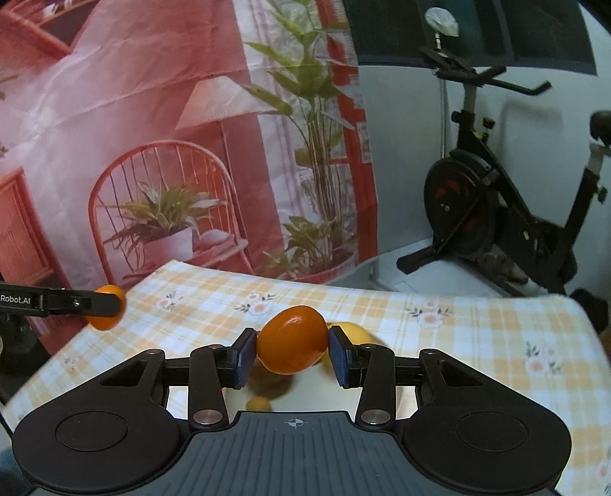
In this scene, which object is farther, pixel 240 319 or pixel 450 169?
pixel 450 169

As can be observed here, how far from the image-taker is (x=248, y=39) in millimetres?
591

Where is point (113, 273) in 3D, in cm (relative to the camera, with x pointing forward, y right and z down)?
(67.2, -49.3, 1.9)

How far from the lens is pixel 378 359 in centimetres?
8.8

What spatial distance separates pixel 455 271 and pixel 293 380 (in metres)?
1.218

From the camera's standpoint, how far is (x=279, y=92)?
2.298 ft

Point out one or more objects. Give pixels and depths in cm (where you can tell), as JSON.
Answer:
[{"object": "lemon", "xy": [351, 332]}, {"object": "table", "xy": [458, 343], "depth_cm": 31.1}, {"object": "red printed backdrop", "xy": [153, 153], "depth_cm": 61.2}, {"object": "black exercise bike", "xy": [497, 214], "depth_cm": 92.3}]

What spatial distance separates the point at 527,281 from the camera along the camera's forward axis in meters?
0.994

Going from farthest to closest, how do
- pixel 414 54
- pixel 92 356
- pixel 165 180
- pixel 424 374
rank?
pixel 414 54
pixel 165 180
pixel 92 356
pixel 424 374

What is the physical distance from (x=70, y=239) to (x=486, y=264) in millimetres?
1608

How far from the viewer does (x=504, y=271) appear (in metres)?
1.055

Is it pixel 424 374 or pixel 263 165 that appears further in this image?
pixel 263 165

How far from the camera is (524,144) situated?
85.8 cm

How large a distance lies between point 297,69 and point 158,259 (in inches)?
26.68

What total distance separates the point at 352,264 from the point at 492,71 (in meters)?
0.849

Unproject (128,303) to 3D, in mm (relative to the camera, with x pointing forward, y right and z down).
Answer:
(553, -363, 82)

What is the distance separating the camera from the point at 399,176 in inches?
51.83

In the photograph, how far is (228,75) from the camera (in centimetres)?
61.6
